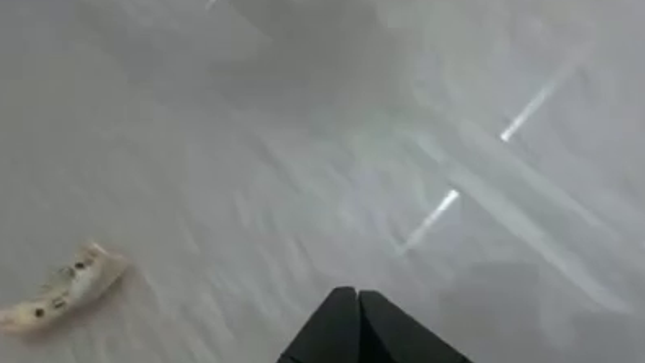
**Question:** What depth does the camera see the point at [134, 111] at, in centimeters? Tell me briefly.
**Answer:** About 28.1 centimeters from the camera.

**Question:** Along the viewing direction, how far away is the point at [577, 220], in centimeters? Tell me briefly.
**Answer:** Somewhere near 20.7 centimeters.

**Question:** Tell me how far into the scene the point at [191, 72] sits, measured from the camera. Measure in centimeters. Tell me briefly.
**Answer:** Roughly 27.5 centimeters from the viewpoint.

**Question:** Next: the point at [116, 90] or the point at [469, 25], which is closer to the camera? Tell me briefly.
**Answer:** I'd say the point at [469, 25].

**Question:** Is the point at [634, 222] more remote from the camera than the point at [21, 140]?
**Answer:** Nope

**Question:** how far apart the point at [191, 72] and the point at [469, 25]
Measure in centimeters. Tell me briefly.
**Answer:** ~13.7 centimeters

